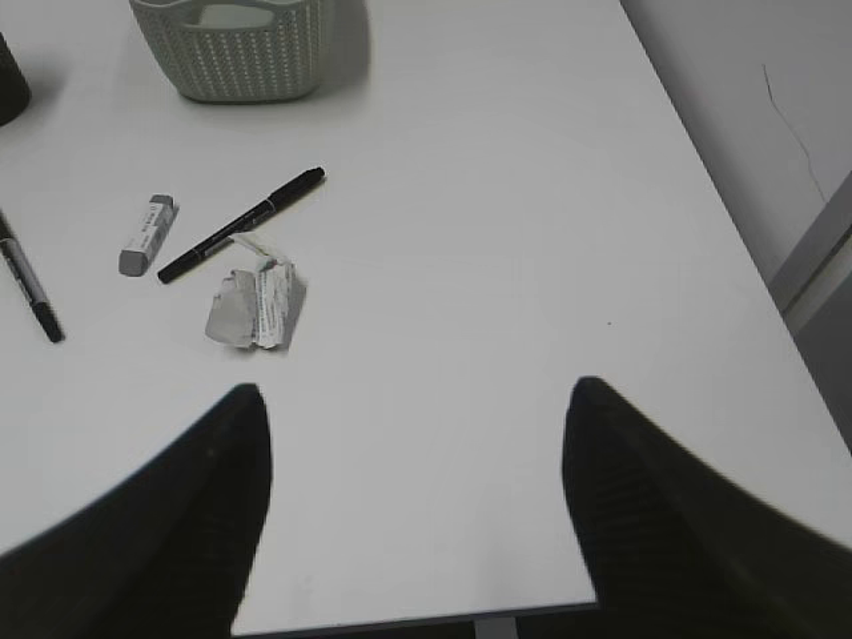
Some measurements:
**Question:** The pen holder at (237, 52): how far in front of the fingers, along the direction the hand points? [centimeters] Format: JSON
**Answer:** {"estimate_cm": 41.5}

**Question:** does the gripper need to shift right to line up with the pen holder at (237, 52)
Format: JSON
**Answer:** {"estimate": false}

